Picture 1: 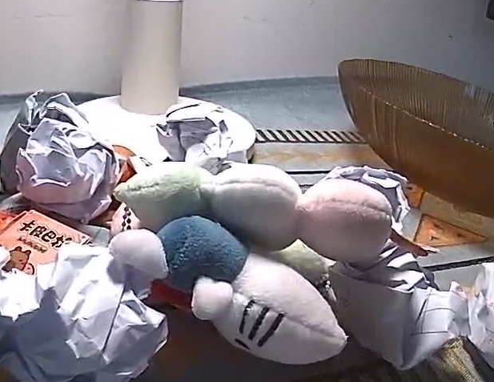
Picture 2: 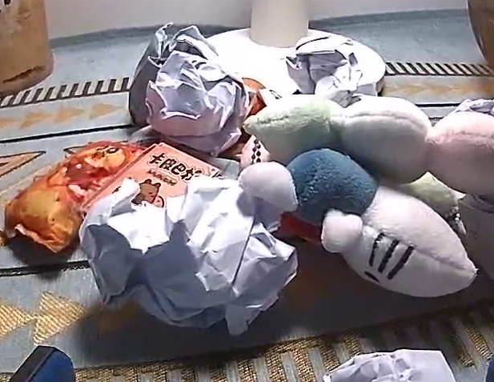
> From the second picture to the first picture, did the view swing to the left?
No
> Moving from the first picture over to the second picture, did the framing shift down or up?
Down
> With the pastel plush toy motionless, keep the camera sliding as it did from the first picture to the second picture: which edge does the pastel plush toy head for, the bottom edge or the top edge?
The top edge
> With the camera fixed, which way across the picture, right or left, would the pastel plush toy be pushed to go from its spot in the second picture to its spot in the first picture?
Left
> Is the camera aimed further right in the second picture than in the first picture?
No
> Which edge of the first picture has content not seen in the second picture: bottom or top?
Top
